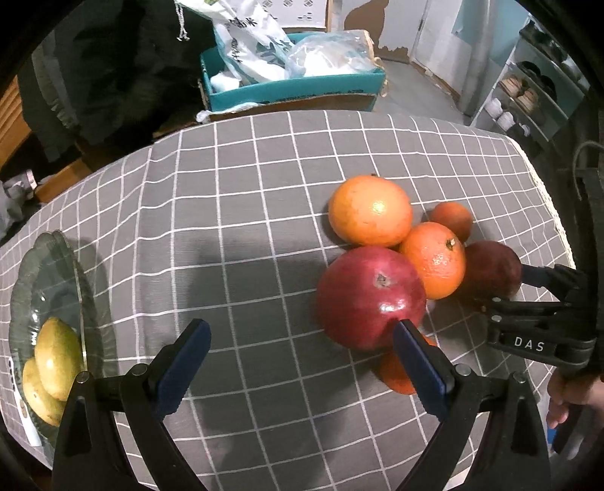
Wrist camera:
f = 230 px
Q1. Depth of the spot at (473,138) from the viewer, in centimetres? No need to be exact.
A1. 24 centimetres

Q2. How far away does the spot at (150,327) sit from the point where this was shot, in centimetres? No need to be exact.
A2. 14 centimetres

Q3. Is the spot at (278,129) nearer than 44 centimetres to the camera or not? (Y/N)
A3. Y

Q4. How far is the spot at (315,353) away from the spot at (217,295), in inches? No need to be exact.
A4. 3 inches

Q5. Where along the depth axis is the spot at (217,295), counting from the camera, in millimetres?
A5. 161 millimetres

